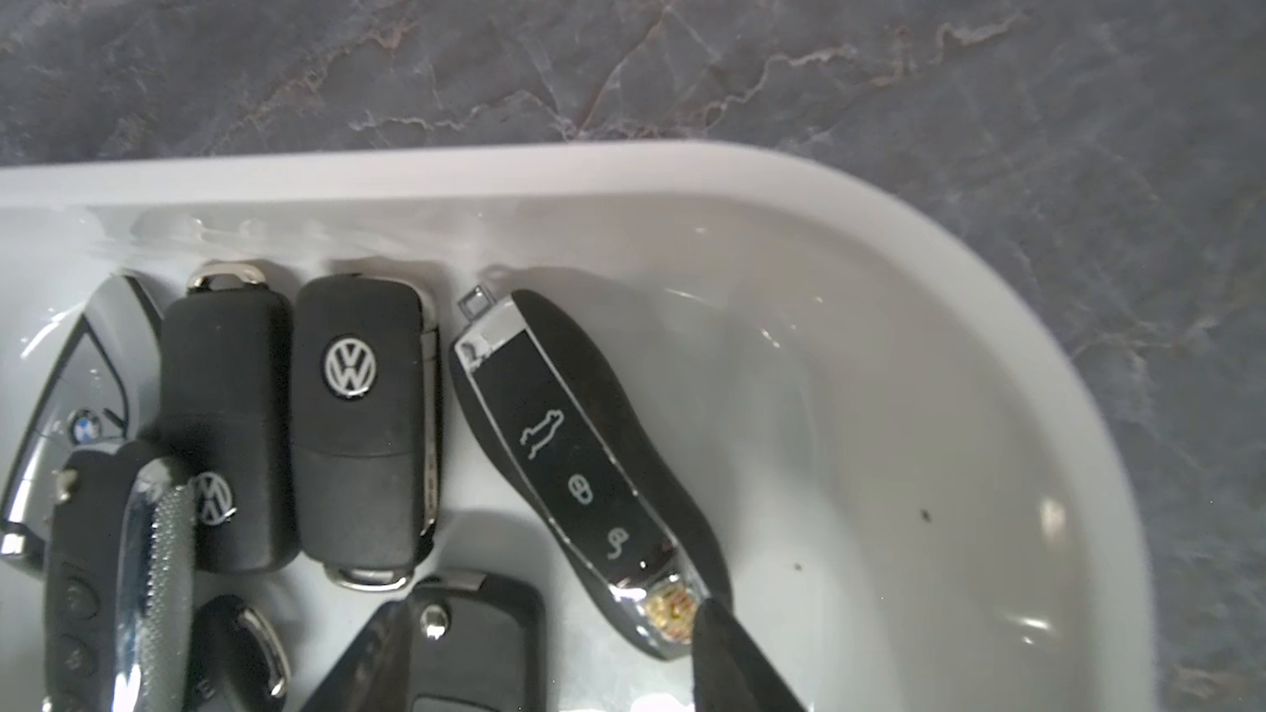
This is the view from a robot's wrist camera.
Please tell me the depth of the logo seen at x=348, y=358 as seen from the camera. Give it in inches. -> about 4.9 in
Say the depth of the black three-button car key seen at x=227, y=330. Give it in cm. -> about 13.1 cm
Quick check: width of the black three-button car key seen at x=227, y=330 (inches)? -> about 1.3 in
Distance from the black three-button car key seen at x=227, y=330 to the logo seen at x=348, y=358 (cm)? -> about 3.2 cm
